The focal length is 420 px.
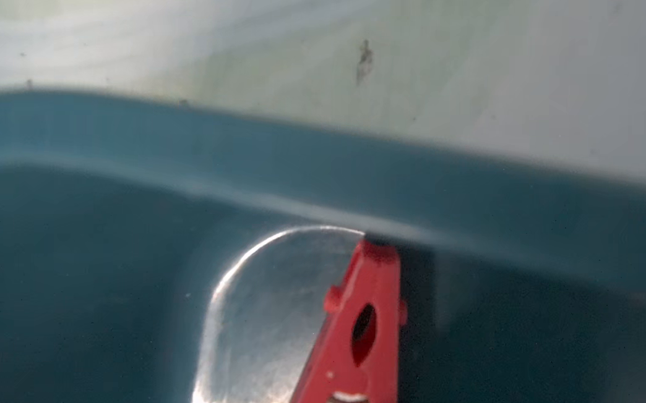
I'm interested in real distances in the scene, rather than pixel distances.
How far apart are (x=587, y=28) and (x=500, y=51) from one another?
17 mm

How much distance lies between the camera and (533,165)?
83mm

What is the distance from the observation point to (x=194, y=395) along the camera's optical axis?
11.4cm

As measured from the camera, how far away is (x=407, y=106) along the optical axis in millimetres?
92

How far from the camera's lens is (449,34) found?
0.09m

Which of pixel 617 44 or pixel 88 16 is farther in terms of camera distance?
pixel 88 16

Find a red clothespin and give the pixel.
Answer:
(356, 364)

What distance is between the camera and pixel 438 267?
8.8 cm

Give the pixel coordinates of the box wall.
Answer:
(484, 191)

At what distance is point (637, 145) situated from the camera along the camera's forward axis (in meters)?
0.08

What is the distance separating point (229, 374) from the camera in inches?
4.41

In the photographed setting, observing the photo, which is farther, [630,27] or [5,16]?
[5,16]

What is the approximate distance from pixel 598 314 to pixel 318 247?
0.200 feet

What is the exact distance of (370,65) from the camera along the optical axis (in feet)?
0.31

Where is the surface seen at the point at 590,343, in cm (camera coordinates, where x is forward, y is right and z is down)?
(7.8, 5.4, 2.7)

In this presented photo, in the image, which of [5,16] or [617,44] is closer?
[617,44]

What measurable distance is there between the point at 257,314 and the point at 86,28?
8.6cm

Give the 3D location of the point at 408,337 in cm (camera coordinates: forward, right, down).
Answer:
(9.2, 2.0, 2.9)
